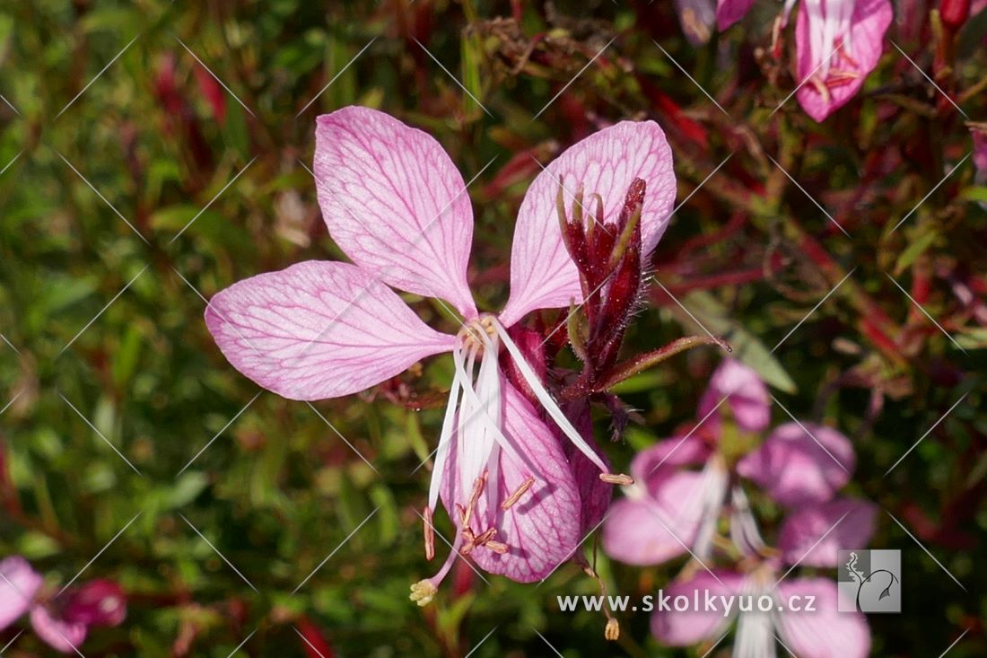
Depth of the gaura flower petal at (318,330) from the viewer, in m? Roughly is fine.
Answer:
0.10 m.
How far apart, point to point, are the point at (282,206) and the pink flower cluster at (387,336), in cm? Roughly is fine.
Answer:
4 cm.
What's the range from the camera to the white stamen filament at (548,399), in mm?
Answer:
91 mm.
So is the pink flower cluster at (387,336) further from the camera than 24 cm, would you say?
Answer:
No.
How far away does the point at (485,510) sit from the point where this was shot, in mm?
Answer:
95 mm.
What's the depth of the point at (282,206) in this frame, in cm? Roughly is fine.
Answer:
14 cm.
